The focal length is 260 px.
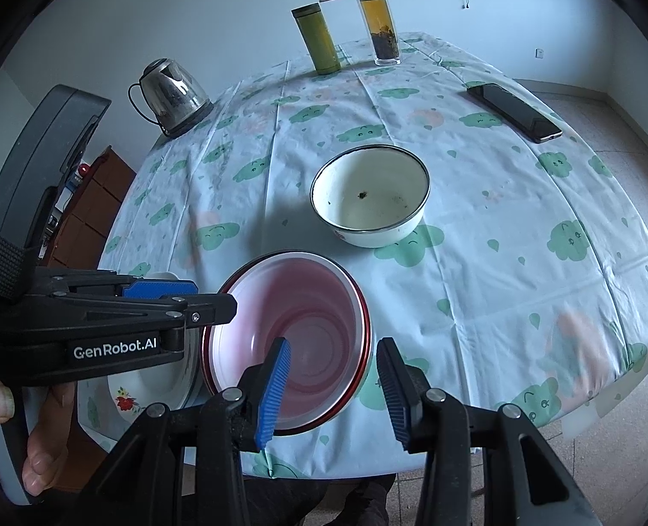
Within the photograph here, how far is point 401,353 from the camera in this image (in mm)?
190

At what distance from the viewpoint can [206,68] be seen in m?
1.410

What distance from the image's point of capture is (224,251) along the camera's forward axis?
30.2cm

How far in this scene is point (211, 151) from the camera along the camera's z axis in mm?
462

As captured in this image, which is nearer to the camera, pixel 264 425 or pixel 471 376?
pixel 264 425

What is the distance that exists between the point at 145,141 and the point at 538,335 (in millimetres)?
2785

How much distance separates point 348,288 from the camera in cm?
16.1

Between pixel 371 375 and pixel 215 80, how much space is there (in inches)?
85.36

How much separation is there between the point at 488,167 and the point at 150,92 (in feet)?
2.684

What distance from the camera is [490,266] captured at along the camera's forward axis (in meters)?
0.197

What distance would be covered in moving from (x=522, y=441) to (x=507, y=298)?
0.537 ft

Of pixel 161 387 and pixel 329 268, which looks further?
pixel 161 387

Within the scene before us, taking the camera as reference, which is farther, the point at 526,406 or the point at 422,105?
the point at 422,105

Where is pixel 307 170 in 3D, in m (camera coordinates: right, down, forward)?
(-0.021, -0.119, 0.326)

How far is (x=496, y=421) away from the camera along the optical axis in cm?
5.9

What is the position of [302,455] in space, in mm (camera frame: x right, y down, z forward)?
(-19, 155, 171)

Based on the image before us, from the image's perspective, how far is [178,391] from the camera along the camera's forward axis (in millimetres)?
192
